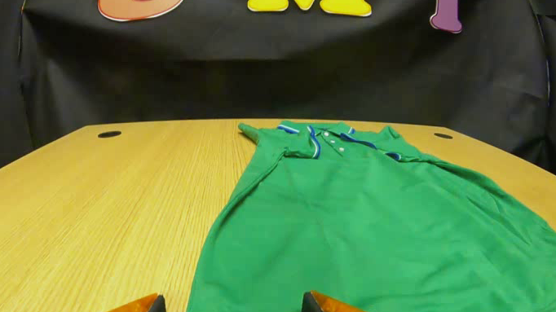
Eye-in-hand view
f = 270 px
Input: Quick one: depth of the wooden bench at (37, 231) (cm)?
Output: 15.9 centimetres
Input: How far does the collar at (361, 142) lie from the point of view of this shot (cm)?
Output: 45.5 centimetres
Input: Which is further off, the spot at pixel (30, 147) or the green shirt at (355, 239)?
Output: the spot at pixel (30, 147)
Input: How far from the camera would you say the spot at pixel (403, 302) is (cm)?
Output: 13.2 centimetres
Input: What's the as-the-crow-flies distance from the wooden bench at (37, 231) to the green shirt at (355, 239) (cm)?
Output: 29.8 centimetres
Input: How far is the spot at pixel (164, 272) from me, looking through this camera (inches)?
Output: 6.1 inches
